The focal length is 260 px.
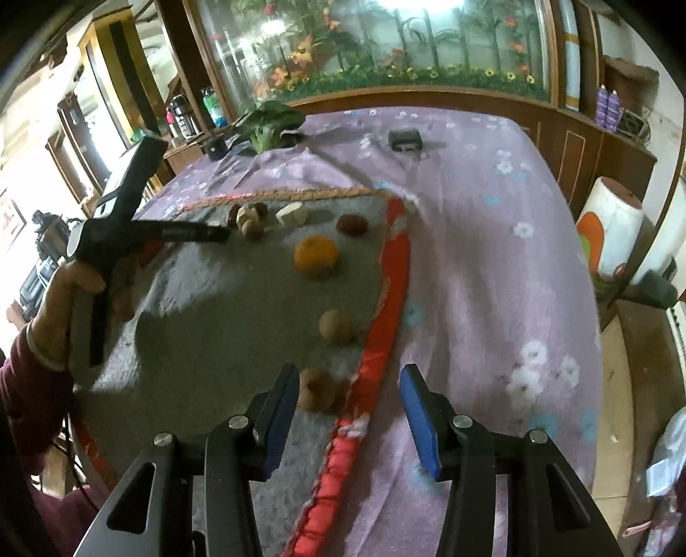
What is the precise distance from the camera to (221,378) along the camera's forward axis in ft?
0.55

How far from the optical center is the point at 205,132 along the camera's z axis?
51.73 inches

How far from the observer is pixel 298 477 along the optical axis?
0.390 ft

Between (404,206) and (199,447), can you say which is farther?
(404,206)

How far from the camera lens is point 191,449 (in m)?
0.06

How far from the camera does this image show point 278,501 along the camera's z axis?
0.366ft

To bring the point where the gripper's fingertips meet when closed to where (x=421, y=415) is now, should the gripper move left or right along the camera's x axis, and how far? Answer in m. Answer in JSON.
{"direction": "right", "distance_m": 0.025}

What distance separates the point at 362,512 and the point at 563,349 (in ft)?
0.50

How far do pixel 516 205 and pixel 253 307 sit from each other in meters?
0.27

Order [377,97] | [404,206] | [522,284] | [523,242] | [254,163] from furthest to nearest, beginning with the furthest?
[377,97], [254,163], [404,206], [523,242], [522,284]

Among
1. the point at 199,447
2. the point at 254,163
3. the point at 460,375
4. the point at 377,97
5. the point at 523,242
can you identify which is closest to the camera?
the point at 199,447

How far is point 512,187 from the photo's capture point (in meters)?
0.23

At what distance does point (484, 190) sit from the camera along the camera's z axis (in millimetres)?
241

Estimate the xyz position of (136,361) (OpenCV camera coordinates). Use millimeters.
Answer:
(-204, 55, 194)

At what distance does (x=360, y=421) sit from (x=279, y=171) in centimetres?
36.5

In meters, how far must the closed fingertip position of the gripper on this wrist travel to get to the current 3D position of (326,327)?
0.04

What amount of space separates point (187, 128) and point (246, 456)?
2.16m

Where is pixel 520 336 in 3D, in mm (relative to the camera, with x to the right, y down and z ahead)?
(111, 21, 142)

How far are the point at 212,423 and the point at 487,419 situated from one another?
0.555 feet

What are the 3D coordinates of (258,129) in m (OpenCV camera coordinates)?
(-0.168, -0.339, 0.411)

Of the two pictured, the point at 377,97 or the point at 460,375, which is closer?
the point at 460,375

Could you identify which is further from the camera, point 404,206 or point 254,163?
point 254,163

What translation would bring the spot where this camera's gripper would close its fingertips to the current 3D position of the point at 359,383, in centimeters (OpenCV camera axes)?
(0.7, 0.8, 1.7)

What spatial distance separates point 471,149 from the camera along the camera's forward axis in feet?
1.02

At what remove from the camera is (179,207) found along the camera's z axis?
0.41 metres

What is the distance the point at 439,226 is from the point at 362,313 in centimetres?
11.3

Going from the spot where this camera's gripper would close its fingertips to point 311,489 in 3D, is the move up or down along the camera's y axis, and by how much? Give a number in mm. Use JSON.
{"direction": "down", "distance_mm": 61}
